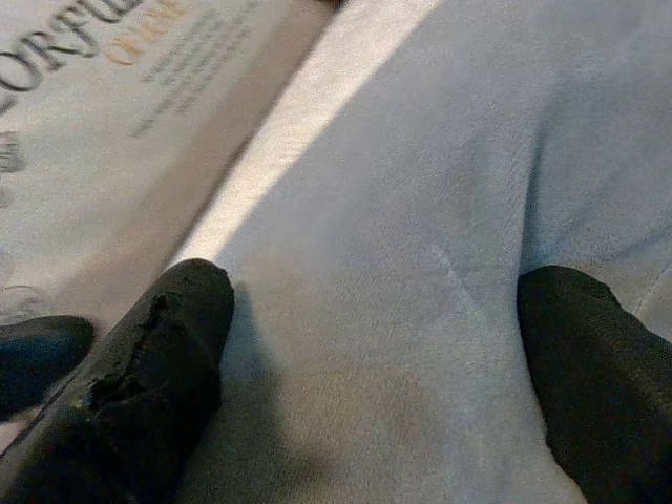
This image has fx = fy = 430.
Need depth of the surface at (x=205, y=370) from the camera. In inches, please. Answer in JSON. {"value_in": 3.0}
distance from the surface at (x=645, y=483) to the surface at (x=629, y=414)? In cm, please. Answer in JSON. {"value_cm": 1.0}
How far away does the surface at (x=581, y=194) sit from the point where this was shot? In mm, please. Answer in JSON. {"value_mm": 105}
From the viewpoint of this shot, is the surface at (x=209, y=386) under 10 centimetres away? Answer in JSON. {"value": true}
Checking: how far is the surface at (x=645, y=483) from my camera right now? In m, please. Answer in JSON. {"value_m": 0.062}
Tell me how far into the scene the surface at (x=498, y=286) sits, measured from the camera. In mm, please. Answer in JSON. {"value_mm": 87}
